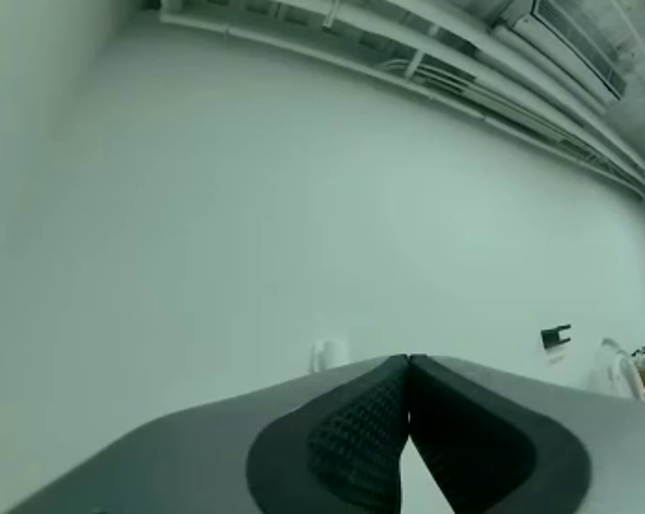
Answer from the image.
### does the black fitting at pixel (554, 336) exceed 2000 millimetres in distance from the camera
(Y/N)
N

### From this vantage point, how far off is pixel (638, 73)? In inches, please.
Around 44.9 inches.

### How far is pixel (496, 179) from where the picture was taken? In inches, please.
59.6 inches.

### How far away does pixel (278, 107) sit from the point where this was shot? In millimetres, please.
It's 1241 millimetres away.

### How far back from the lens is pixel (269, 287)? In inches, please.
I'd say 39.0 inches.

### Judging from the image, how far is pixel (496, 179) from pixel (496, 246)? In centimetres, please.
Just about 51.7 centimetres.

